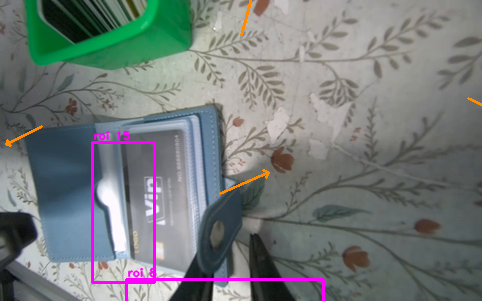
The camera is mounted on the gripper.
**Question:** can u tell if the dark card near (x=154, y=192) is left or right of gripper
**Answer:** Left

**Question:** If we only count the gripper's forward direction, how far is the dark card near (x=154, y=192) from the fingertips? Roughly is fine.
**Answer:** 3 centimetres

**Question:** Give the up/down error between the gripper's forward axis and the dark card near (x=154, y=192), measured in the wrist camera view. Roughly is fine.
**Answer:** 1 centimetre up

